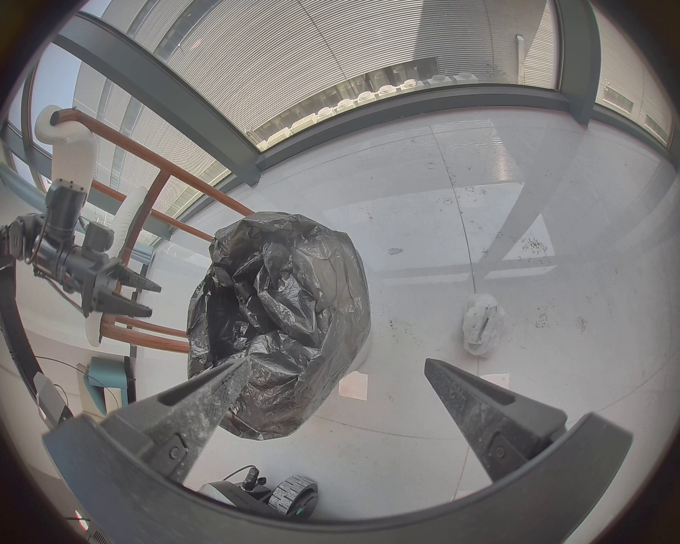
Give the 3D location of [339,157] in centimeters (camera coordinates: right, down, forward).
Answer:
(0.0, -41.3, 59.3)

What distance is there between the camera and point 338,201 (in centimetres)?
52.7

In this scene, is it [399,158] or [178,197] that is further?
[178,197]

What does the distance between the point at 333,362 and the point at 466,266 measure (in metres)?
0.328

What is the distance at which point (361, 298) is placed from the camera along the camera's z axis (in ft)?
0.646

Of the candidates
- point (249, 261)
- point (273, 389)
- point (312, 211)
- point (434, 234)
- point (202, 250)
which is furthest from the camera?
point (202, 250)

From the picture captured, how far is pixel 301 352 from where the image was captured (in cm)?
14.5

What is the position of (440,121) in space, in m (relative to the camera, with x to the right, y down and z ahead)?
(0.340, -0.508, 0.459)

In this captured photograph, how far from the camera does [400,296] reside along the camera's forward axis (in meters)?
0.372

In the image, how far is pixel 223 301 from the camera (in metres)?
0.209

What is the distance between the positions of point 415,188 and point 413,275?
231 mm

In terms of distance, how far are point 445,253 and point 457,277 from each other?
0.189ft

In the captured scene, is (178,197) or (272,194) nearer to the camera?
(272,194)

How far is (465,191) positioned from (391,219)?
0.652ft

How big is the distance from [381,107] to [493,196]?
0.508 meters

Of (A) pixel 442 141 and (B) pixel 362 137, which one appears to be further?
(B) pixel 362 137

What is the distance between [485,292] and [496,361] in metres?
0.134

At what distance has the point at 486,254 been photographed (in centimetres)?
31.3

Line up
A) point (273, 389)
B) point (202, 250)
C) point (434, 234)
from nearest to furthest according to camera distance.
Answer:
point (273, 389) < point (434, 234) < point (202, 250)

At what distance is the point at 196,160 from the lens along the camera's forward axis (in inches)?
30.86

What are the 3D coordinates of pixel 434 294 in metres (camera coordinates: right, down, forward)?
(0.192, 0.044, 0.341)

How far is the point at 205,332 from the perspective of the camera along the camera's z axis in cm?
17.8

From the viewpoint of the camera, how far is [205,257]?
806 mm
